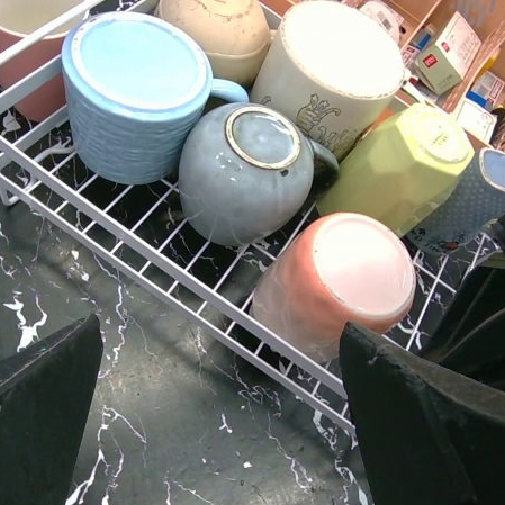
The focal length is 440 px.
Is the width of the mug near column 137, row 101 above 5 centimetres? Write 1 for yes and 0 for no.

1

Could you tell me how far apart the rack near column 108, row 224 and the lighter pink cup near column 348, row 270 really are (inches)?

~5.9 inches

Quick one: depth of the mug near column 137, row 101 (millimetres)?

~281 millimetres

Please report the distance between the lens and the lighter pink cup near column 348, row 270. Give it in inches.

~10.5 inches

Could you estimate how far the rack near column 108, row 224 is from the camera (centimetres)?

~27.1 centimetres

